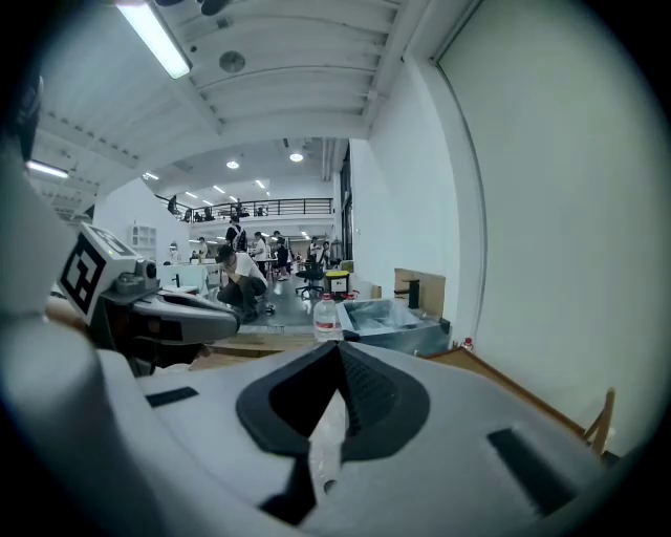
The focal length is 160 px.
Which object has the greater depth, the spot at pixel (218, 352) or the spot at pixel (340, 126)?
I think the spot at pixel (340, 126).

Which object has the greater depth, the spot at pixel (306, 296) or the spot at pixel (300, 150)?
I think the spot at pixel (300, 150).

Which object has the greater depth, the spot at pixel (286, 343) or the spot at pixel (306, 277)?
I think the spot at pixel (306, 277).

Let me know whether the spot at pixel (333, 313) is farther from the camera than 120 cm.
Yes.

